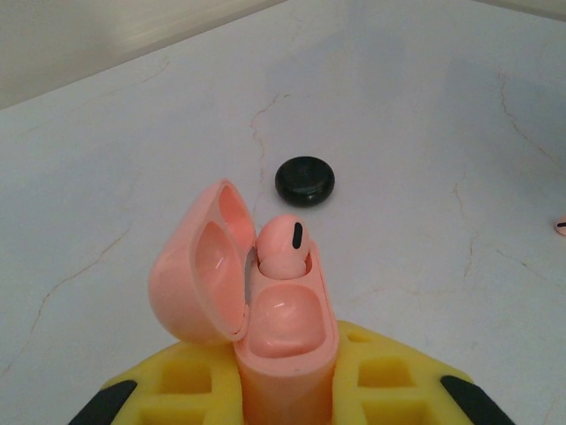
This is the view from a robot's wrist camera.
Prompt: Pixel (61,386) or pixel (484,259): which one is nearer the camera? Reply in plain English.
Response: From the camera's viewpoint, the closer of pixel (61,386) and pixel (484,259) is pixel (61,386).

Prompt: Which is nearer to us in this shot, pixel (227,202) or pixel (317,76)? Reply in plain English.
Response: Comparing pixel (227,202) and pixel (317,76), the smaller distance from the camera belongs to pixel (227,202).

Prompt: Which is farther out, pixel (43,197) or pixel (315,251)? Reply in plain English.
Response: Measured from the camera, the farther of pixel (43,197) and pixel (315,251) is pixel (43,197).

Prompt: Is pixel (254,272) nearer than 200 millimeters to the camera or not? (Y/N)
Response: Y

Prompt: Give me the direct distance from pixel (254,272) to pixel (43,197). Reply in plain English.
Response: Straight-line distance, pixel (254,272) to pixel (43,197): 302 millimeters.

